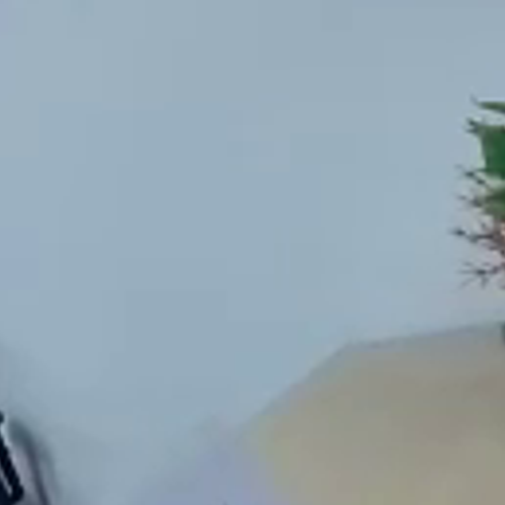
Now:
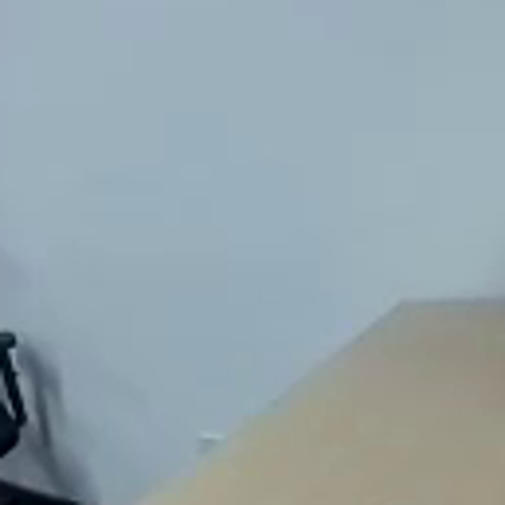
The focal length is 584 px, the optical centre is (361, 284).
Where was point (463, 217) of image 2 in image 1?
[392, 255]
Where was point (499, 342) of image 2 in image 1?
[418, 381]
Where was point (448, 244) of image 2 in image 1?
[381, 284]
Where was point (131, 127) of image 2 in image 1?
[81, 202]
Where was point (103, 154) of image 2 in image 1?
[61, 231]
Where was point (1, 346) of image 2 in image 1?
out of view
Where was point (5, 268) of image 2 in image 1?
out of view
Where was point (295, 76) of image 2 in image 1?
[219, 136]
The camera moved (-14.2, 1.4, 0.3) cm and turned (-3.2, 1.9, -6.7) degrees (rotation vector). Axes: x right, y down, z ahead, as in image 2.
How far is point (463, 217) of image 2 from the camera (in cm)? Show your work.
Match in image 1: (392, 255)
Lens distortion: small
With the camera's turn undone = (392, 255) rotated by (3.2, -1.9, 6.7) degrees = (378, 225)
Parallax in x = 378 - 463 = -85 px
Pixels from centre = 378 - 361 = 17 px
Depth = (focal length * move right - pixels from centre * move ahead) / parallax = (584 * (-14.2) - 17 * 0.3) / (-85) = (-8292.8 - 5.1) / (-85) = -8297.9 / (-85) = 97.6 cm
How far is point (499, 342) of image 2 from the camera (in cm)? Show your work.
Match in image 1: (418, 381)
Lens distortion: small
With the camera's turn undone = (418, 381) rotated by (3.2, -1.9, 6.7) degrees = (388, 352)
Parallax in x = 388 - 499 = -111 px
Pixels from centre = 388 - 361 = 27 px
Depth = (focal length * move right - pixels from centre * move ahead) / parallax = (584 * (-14.2) - 27 * 0.3) / (-111) = (-8292.8 - 8.1) / (-111) = -8300.9 / (-111) = 74.8 cm
